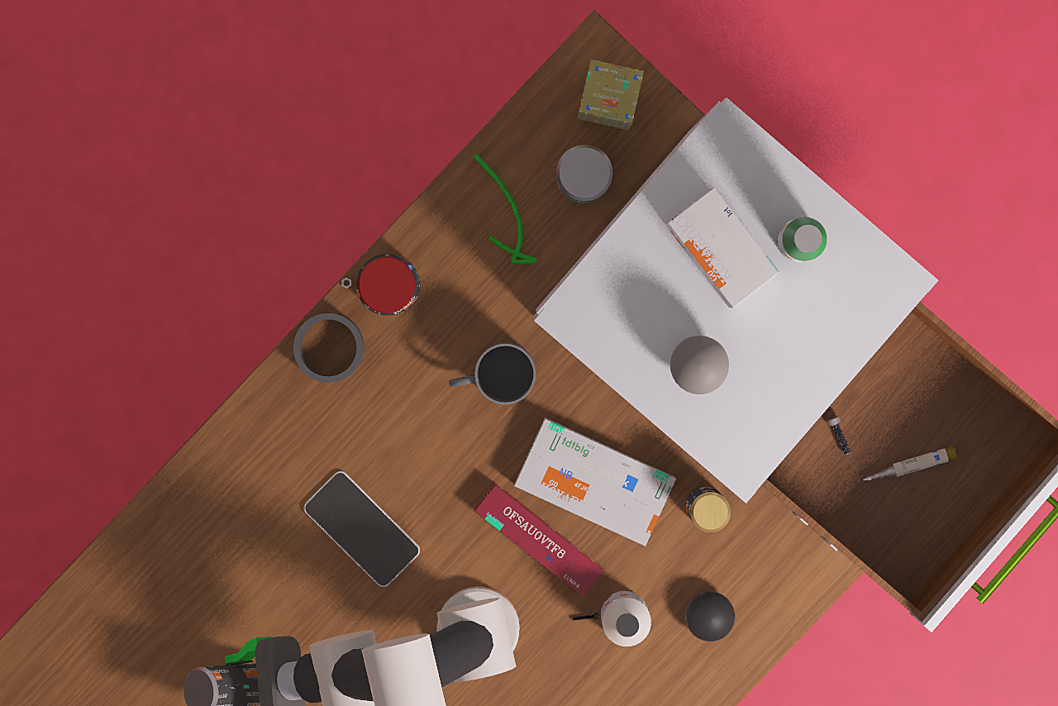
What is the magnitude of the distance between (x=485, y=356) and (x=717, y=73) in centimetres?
82.9

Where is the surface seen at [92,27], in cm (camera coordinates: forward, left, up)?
(506.1, 66.7, 49.7)

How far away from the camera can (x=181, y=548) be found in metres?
4.454

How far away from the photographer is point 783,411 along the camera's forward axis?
3766 millimetres

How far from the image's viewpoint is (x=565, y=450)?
173.45 inches

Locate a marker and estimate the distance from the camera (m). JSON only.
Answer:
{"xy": [917, 464], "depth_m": 3.915}

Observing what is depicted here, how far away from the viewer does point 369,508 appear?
4444 millimetres

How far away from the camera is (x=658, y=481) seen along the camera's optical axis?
4.406 metres

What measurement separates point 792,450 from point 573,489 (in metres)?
0.544

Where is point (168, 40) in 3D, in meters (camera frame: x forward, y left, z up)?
(5.061, 0.552, 0.477)

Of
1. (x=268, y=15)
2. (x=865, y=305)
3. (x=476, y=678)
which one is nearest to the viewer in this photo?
(x=865, y=305)

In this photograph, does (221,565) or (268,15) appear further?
(268,15)

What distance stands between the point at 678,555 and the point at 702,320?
75.5cm

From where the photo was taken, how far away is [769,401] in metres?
3.766

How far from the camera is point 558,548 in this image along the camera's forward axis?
4416 millimetres

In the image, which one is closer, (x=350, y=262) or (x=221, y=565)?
(x=221, y=565)

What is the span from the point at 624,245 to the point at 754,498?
2.571ft

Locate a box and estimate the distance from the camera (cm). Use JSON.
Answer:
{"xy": [610, 94], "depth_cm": 427.2}

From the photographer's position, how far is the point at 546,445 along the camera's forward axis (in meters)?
4.406
